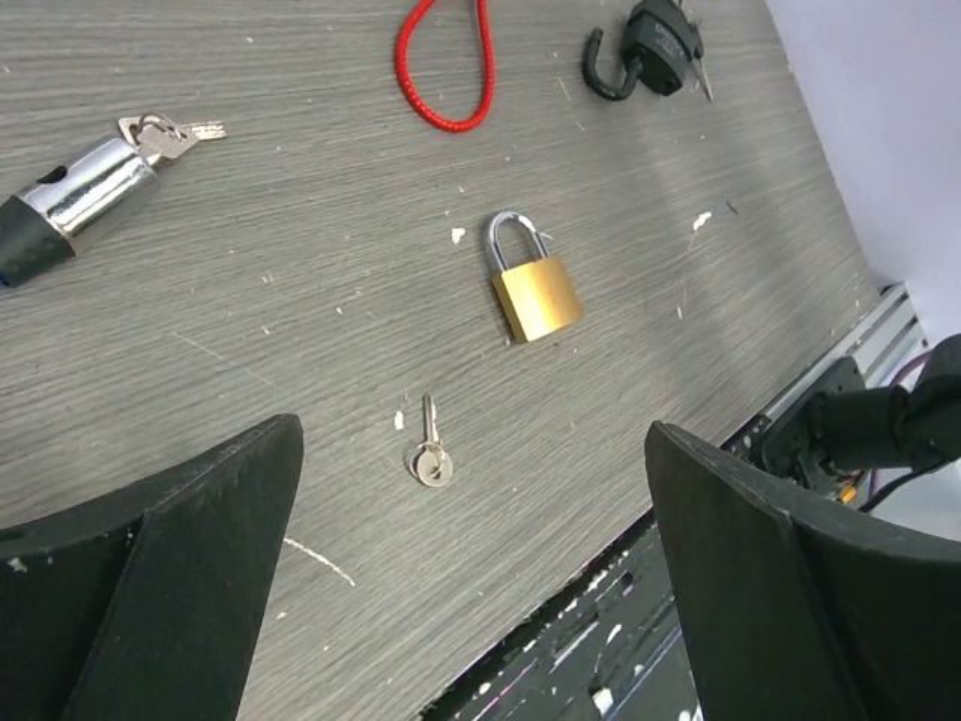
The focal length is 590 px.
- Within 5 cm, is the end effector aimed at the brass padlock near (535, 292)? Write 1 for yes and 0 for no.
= 0
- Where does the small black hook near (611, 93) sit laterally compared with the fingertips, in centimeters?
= right: 9.1
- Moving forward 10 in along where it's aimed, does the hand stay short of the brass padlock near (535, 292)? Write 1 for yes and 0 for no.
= 0
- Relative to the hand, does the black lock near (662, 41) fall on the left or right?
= right
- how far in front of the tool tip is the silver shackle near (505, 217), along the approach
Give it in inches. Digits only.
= 7.6
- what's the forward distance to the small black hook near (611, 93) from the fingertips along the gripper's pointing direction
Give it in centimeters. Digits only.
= 31.9
